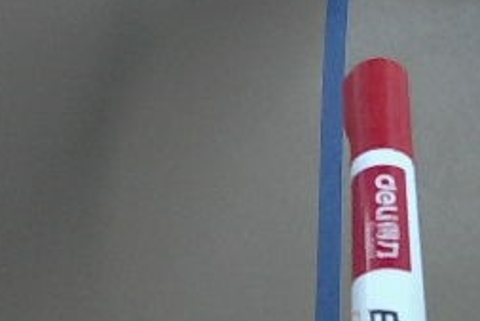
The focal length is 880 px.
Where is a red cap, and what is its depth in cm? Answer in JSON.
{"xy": [376, 95], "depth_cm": 21.2}
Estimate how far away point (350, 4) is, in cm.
42.1
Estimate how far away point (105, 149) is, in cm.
36.9
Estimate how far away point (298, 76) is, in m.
0.400
